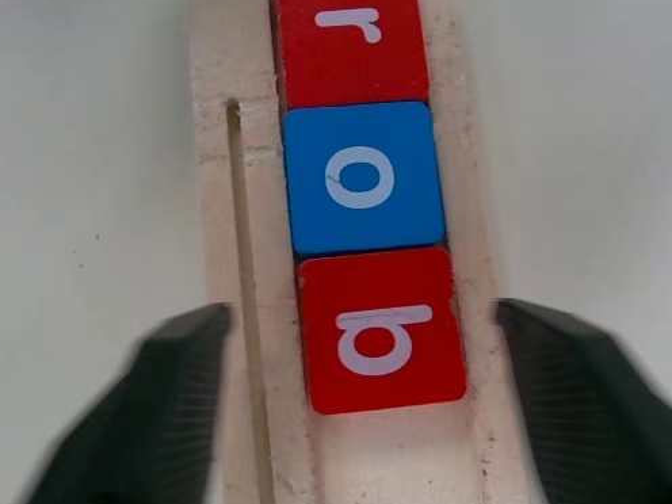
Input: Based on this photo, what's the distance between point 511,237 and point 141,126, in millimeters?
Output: Around 88 mm
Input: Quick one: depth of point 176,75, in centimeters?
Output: Around 12.7 cm
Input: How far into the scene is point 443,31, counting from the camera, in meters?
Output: Around 0.123 m
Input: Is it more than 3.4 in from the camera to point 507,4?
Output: Yes
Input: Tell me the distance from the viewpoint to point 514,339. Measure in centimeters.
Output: Around 9.9 cm
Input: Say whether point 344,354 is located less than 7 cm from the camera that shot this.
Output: No
